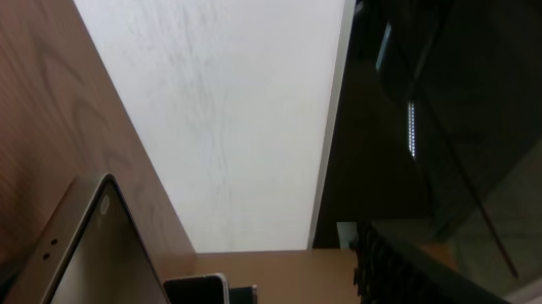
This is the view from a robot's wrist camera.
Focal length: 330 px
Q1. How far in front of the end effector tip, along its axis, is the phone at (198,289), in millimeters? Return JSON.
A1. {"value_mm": 66}

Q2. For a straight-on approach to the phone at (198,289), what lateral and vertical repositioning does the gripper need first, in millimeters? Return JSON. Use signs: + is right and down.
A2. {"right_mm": -21, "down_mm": 110}

